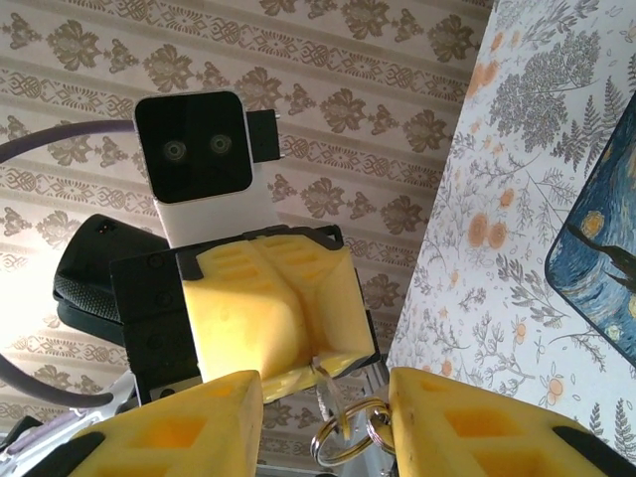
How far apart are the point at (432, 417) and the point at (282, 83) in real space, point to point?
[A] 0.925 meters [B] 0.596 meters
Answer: B
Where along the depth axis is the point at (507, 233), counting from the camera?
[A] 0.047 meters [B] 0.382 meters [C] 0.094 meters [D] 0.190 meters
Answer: B
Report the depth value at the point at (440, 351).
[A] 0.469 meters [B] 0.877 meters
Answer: A
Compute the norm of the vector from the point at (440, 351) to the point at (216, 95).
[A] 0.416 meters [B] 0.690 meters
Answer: A
